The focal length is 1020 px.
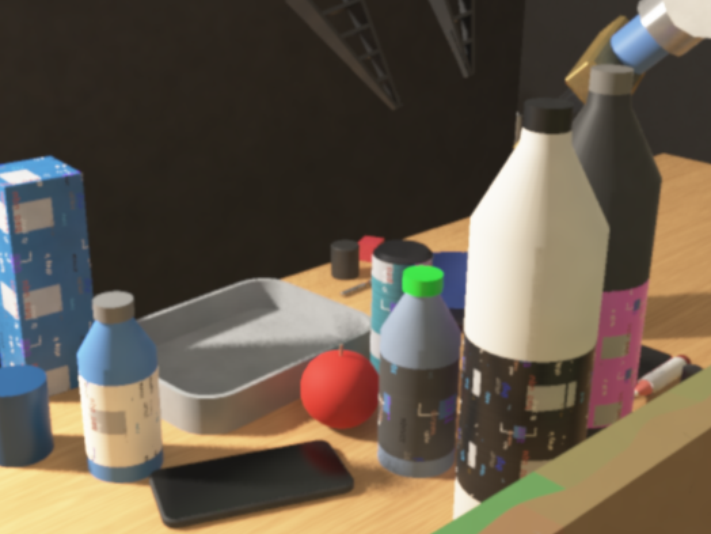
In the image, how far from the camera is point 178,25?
134.8cm

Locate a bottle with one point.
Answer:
(120,394)

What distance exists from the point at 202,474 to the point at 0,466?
0.165 m

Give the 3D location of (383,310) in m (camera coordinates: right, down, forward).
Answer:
(0.024, 0.038, 0.893)

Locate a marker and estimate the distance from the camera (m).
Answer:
(661, 375), 0.935 m

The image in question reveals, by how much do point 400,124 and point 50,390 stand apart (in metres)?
0.929

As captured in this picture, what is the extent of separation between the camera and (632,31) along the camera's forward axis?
41.58 inches

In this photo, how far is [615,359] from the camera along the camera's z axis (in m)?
0.781

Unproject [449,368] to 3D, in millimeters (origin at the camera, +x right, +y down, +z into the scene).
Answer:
(71, 77, 776)

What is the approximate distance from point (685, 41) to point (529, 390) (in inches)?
20.72

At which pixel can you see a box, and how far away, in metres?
(38, 265), 0.867 metres

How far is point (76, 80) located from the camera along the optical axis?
4.163ft

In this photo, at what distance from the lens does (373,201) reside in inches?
67.19

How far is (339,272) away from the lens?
3.831 feet

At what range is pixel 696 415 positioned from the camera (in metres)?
0.304

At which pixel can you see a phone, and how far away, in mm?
[248,483], 778 mm

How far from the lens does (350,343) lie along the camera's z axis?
950 mm

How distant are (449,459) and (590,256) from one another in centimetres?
24.9
